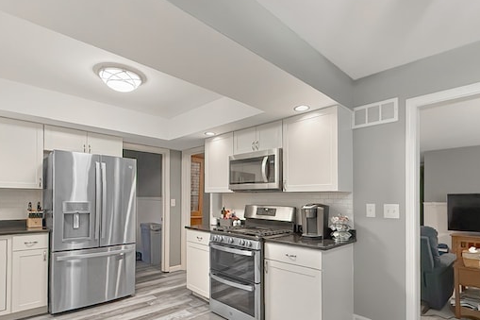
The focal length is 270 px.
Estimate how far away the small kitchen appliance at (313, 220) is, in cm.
265.6
